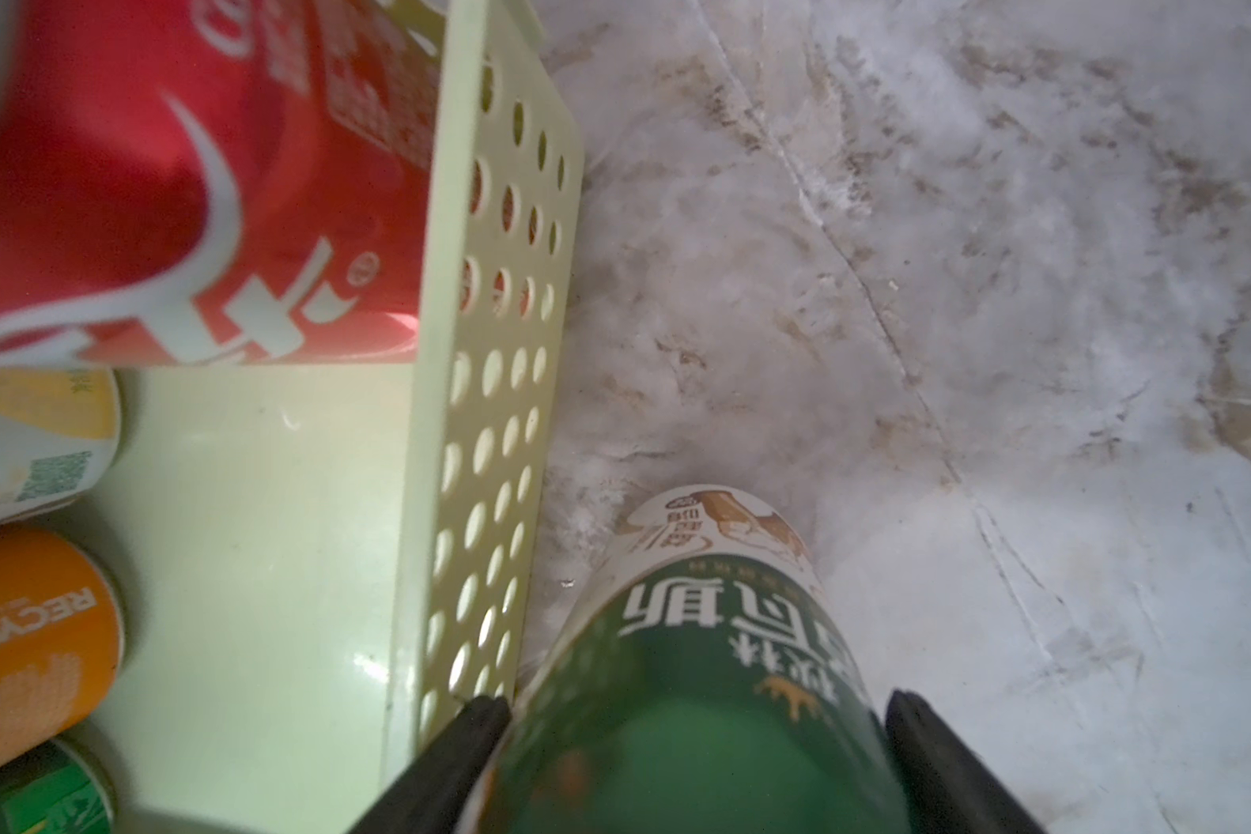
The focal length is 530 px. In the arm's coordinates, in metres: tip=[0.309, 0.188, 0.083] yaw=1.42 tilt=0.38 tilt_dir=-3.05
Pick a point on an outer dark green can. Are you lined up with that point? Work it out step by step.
Outer dark green can: at (715, 605)
Where the gripper would land: (722, 573)
Offset right in the image ≈ 0.003 m
Offset up in the image ≈ 0.026 m (measured parallel to the ground, though from here the point appears below the landing spot)
Image right, in the arm's axes = (cos(yaw), sin(yaw)) = (cos(1.42), sin(1.42)) = (0.150, 0.989)
Image up, in the arm's axes = (-sin(yaw), cos(yaw)) = (-0.989, 0.150)
Move = offset right · image right + offset up · image up = 0.003 · (0.150, 0.989) + 0.026 · (-0.989, 0.150) = (-0.025, 0.007) m
Target = tip + move = (0.309, 0.188) + (-0.025, 0.007) = (0.284, 0.195) m
Length of the move = √((-0.025)² + 0.007²) = 0.026 m
Lined up (within 0.02 m)? 0.026 ≥ 0.02, so no
